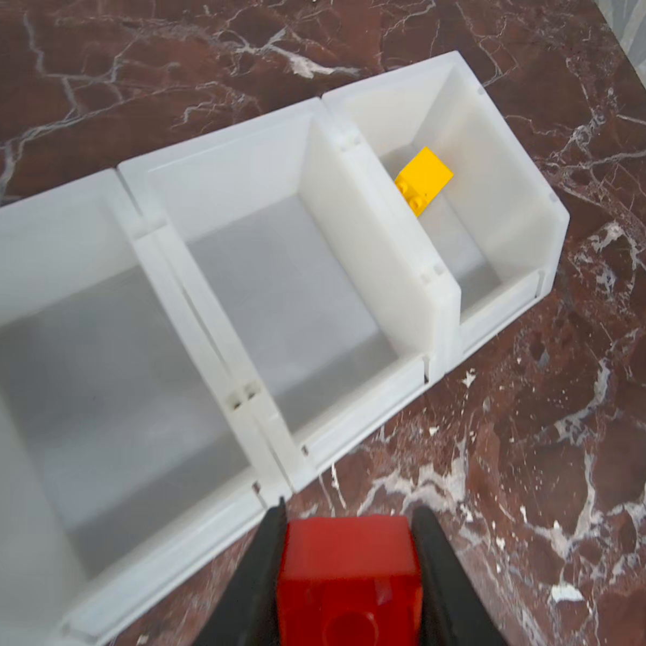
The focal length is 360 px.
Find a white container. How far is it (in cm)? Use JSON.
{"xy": [492, 225], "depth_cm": 30.0}
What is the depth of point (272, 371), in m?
0.248
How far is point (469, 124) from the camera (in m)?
0.274
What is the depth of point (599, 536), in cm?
28.4
